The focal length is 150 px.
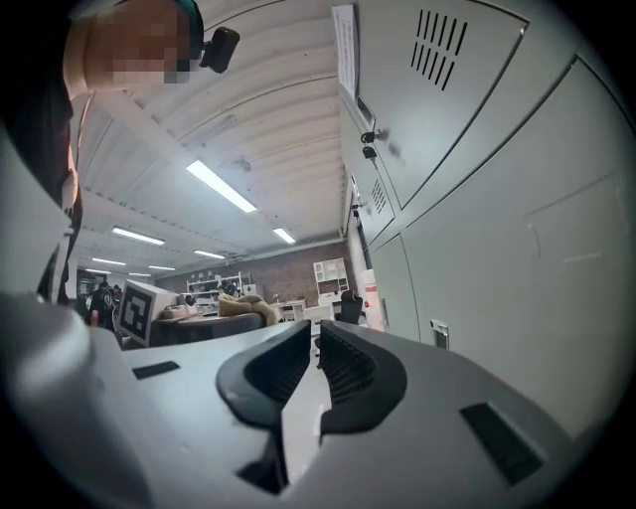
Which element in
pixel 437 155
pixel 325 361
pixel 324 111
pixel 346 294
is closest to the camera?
pixel 325 361

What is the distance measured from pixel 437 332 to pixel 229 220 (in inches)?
138.27

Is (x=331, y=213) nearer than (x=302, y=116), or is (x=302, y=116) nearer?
(x=302, y=116)

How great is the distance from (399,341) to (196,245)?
510.9 cm

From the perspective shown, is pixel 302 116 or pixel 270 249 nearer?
pixel 302 116

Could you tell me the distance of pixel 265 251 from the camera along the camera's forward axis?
4628mm

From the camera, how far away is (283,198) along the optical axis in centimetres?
258.9

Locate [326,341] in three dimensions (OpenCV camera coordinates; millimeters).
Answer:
(7, 64, 94)

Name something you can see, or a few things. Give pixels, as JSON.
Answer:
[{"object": "bottom locker door", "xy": [518, 248]}]

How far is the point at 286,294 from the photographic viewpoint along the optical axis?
4351mm

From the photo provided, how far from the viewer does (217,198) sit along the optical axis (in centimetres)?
215.4

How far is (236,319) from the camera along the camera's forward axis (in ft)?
0.48

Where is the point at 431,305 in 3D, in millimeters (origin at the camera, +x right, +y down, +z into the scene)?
(167, 82, 179)

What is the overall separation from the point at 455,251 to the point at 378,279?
371 mm

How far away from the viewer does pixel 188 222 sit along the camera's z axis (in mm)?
2557

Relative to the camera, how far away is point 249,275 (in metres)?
4.58

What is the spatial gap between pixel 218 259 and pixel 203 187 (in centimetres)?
349.0

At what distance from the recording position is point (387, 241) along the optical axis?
33.2 cm
